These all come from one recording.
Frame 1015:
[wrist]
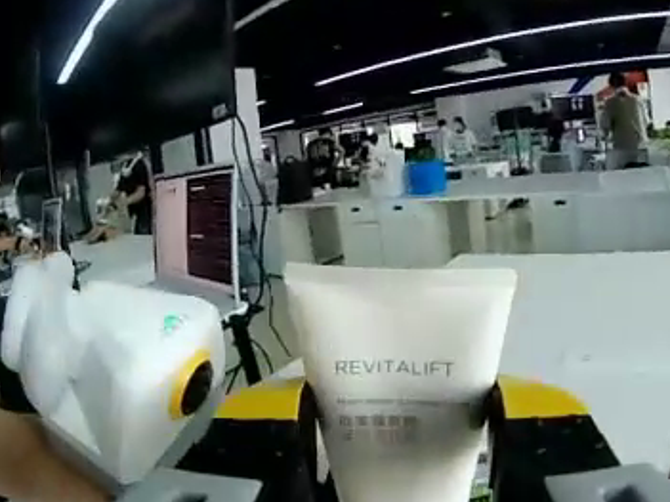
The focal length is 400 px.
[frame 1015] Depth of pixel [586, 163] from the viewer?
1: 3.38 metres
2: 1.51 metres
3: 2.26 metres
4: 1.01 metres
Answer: 1
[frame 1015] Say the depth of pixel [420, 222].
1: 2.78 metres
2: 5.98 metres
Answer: 1
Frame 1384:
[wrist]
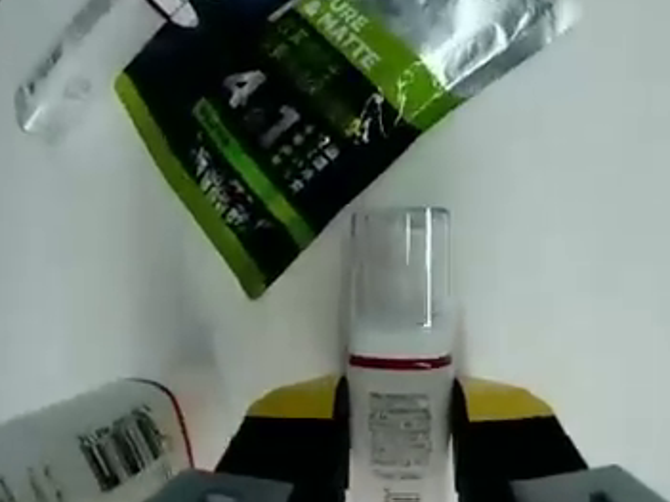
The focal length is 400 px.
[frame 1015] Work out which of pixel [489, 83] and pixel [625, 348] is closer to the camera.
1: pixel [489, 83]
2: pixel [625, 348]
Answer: 2
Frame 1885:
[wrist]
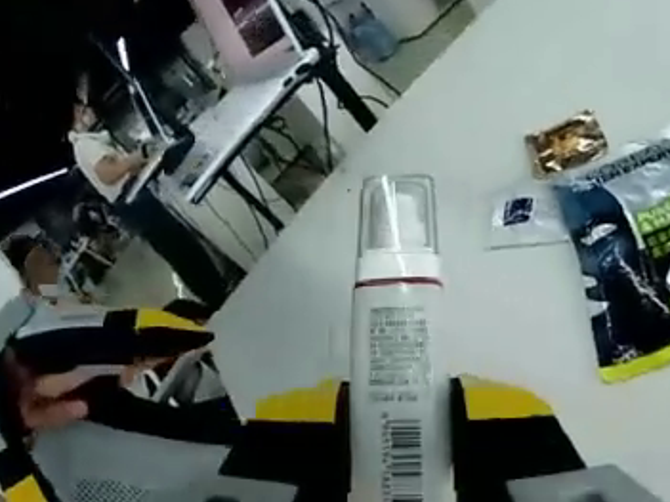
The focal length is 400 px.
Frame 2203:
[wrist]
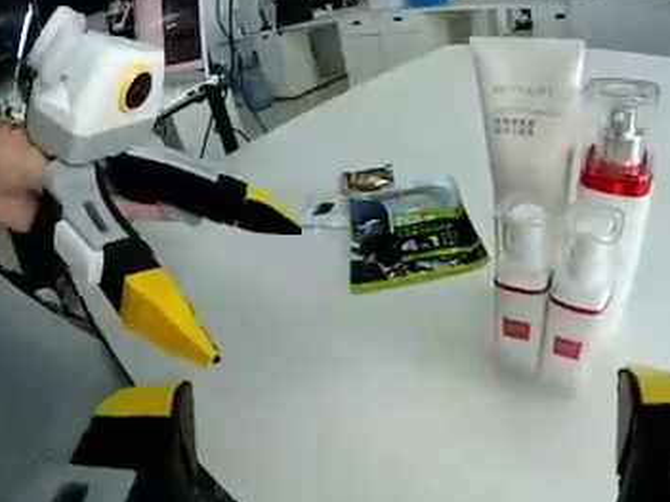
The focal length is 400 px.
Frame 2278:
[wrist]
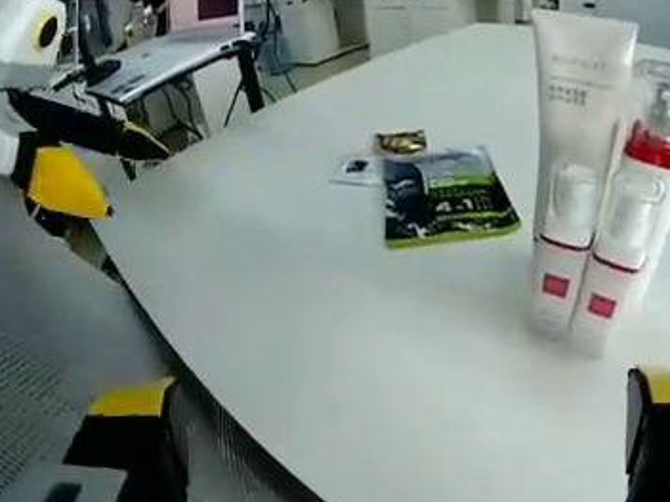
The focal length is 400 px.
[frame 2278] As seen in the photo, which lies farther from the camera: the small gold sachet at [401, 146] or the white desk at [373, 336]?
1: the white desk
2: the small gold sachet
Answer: 2
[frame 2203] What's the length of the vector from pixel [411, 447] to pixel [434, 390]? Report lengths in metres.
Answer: 0.04 metres
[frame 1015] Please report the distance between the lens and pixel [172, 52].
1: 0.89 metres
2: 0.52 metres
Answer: 2
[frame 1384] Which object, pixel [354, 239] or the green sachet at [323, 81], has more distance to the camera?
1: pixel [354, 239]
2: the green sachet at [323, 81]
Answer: 2
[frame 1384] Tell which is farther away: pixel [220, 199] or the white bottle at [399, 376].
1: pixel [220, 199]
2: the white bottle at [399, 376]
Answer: 1
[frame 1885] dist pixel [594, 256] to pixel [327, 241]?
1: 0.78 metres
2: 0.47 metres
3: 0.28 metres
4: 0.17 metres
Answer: 3
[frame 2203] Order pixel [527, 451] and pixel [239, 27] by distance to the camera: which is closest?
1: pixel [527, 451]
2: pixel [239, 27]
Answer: 1
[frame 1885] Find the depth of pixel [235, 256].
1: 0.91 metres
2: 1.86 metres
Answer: 2
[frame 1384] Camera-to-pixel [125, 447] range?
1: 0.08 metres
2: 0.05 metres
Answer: 1
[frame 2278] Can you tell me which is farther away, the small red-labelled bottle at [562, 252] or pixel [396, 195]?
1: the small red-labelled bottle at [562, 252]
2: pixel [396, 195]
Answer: 2
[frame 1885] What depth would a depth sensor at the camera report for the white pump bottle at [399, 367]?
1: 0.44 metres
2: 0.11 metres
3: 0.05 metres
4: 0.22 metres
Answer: 2
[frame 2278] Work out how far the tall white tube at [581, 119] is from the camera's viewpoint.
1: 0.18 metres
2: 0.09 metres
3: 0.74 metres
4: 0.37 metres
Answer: 1
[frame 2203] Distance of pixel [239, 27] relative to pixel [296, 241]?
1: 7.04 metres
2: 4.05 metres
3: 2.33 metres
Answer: 2
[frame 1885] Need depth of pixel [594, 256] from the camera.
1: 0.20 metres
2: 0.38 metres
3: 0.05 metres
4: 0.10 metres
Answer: 1
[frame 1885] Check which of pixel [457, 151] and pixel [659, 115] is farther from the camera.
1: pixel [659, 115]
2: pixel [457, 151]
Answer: 2
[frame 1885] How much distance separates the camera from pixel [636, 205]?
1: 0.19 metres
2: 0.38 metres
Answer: 1
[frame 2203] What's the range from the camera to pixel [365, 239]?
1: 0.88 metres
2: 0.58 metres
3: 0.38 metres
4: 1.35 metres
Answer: 3
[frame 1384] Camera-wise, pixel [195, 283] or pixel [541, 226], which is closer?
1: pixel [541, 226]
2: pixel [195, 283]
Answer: 1
